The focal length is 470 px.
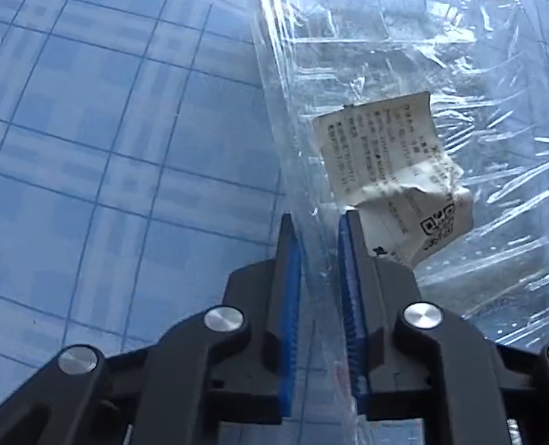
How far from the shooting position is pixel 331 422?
0.421ft

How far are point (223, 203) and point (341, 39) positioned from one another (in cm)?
7.0

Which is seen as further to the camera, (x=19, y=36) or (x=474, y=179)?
(x=474, y=179)

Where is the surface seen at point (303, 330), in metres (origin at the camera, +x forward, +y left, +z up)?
(0.132, -0.008, -0.031)

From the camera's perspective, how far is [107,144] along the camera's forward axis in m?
0.133

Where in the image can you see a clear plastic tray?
(393, 52)

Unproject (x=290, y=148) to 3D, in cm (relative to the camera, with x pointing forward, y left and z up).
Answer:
(13.3, -0.4, 2.1)

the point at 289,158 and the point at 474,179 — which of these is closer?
the point at 289,158

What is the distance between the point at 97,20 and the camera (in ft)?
0.462

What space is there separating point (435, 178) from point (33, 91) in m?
0.129

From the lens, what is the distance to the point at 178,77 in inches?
5.63

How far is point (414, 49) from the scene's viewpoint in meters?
0.157

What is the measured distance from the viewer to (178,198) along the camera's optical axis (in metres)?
0.134

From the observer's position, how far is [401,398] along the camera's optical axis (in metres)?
0.072

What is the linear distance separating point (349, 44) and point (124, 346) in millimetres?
120

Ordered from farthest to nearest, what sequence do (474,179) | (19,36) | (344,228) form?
(474,179)
(19,36)
(344,228)

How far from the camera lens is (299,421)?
0.127 m

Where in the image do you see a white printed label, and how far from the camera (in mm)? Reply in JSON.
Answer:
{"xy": [393, 174], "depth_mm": 134}

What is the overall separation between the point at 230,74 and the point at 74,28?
0.057m
